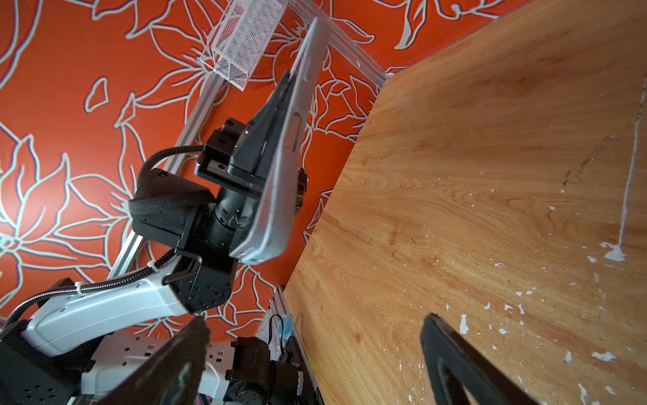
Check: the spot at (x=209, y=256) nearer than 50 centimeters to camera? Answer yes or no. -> yes
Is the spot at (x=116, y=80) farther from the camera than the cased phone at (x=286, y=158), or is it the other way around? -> That would be the spot at (x=116, y=80).
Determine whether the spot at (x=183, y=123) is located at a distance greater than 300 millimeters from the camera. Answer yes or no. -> yes
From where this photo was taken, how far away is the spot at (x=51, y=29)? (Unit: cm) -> The depth is 50 centimeters.
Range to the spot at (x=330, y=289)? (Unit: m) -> About 0.50 meters.
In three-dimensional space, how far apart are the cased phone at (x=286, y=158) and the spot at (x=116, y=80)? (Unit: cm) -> Just about 69 centimeters.
